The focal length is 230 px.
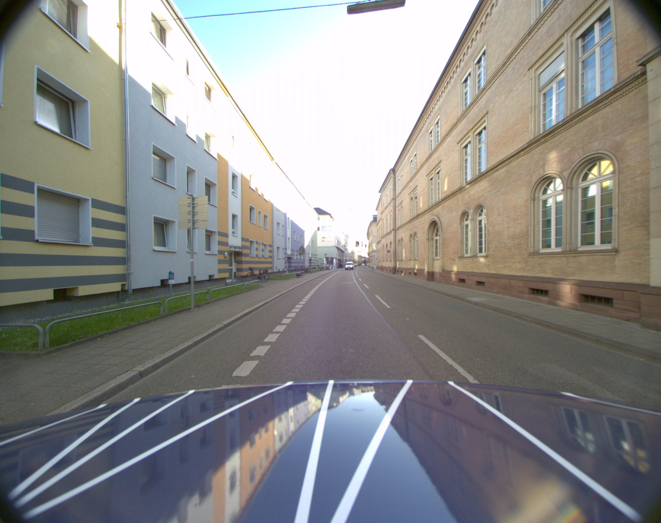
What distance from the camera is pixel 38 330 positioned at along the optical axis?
5155 mm

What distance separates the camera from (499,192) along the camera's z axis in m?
10.5

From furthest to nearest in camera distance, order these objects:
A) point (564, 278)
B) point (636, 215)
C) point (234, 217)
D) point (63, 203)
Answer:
point (234, 217)
point (564, 278)
point (63, 203)
point (636, 215)

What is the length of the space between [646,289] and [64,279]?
562 inches

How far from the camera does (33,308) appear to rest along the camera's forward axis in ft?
17.7

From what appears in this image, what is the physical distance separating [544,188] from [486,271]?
433 centimetres

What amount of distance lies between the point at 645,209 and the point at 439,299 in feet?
21.5

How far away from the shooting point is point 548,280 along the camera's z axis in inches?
314

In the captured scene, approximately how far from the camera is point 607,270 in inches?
244

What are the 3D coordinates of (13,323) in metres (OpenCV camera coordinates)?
(-7.11, 1.33, 5.18)

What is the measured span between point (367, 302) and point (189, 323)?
608 cm

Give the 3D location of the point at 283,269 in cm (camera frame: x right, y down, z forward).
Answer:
(-578, 66, 2781)

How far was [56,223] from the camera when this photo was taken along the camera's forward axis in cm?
611

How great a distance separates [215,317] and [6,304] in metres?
4.05

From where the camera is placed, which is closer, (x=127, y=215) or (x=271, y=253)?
(x=127, y=215)

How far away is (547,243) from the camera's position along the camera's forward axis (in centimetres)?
835

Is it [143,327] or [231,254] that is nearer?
[143,327]

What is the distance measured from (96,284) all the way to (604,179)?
14893 millimetres

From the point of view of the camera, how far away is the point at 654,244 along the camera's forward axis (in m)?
4.96

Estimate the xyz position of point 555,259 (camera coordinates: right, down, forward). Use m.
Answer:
(7.42, -0.17, 7.72)

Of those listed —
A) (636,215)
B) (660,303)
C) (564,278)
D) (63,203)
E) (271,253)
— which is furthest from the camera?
(271,253)

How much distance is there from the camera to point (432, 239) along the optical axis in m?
19.1

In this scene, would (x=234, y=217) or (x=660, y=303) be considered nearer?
(x=660, y=303)
